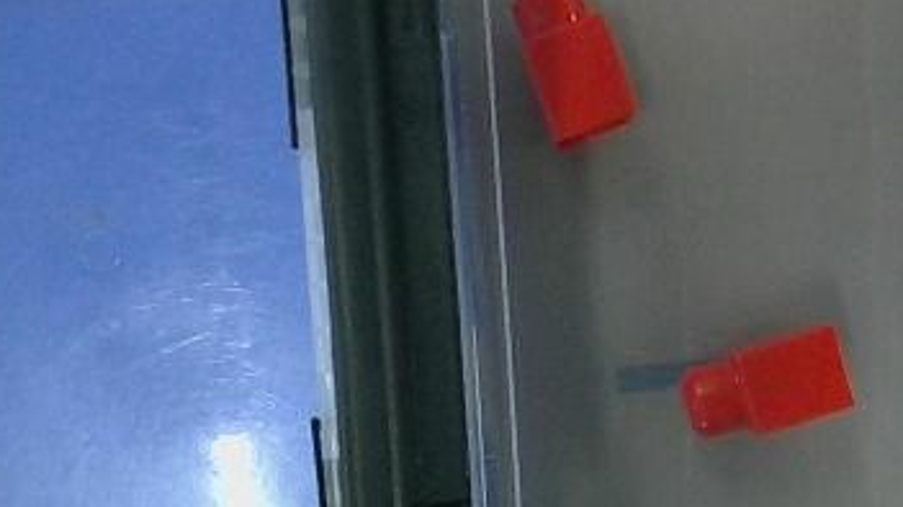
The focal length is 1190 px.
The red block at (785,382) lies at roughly 420 millimetres from the camera.
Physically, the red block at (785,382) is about 57 millimetres in length.
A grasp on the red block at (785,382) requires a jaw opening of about 31 millimetres.
